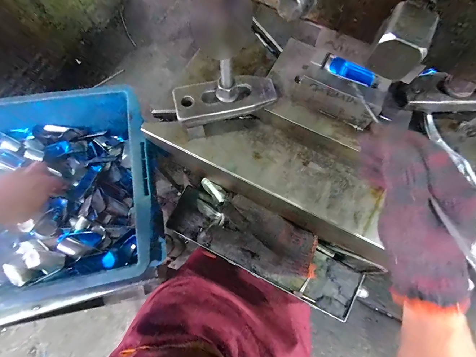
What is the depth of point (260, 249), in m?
0.45
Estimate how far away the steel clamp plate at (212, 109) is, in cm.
36.3
